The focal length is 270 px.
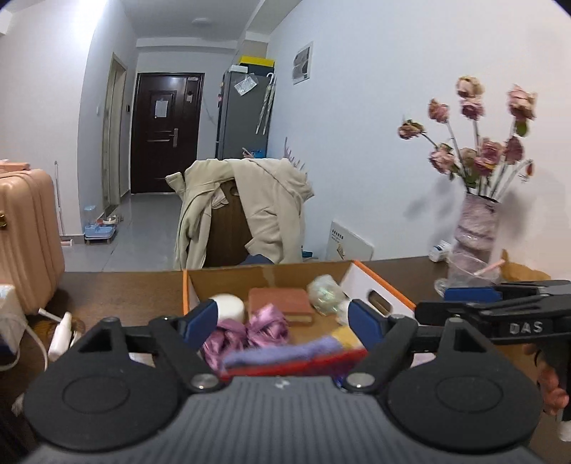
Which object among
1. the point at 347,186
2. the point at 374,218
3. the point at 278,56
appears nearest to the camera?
the point at 374,218

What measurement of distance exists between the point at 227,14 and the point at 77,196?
9.104 feet

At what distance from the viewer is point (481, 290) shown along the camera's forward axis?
0.20 metres

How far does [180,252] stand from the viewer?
3.307ft

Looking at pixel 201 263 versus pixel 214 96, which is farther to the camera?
pixel 214 96

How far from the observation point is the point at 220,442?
3.8 centimetres

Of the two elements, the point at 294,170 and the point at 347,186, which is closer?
the point at 294,170

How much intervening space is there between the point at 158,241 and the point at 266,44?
9.356ft

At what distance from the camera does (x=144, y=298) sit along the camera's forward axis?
423mm

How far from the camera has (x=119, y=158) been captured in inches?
125.71

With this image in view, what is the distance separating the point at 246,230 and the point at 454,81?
3.304ft

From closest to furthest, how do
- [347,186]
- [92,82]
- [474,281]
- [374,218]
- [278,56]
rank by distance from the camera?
[474,281]
[374,218]
[347,186]
[92,82]
[278,56]

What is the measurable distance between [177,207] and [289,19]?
2.81m

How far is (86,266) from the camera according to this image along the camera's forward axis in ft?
5.79

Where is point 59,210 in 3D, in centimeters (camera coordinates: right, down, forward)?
(-217.8, -26.8, 189.4)

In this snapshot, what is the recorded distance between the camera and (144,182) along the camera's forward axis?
4.01m

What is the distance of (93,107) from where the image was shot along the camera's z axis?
198.2cm

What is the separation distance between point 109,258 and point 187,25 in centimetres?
327.3

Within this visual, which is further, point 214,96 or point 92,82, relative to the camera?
point 214,96

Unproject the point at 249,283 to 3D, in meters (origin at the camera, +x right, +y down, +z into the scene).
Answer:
(-0.060, 0.078, 0.456)

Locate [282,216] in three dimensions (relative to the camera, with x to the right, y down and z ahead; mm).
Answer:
(-6, -85, 1072)

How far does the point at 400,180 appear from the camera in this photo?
1.05 m

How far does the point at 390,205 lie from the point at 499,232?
0.55 metres
